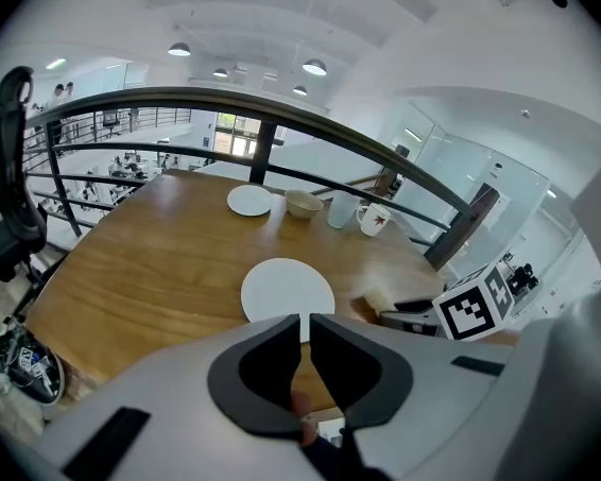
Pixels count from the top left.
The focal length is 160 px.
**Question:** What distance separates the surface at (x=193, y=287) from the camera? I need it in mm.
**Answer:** It's roughly 214 millimetres from the lens.

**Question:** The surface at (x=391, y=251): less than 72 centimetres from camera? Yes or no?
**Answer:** yes

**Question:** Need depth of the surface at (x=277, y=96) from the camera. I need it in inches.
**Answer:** About 143.8 inches from the camera.

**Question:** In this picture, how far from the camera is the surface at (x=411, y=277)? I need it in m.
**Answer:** 0.413 metres.

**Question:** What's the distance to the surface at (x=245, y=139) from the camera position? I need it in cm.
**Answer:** Maybe 388.8 centimetres.

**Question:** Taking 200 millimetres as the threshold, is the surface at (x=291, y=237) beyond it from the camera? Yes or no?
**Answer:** yes

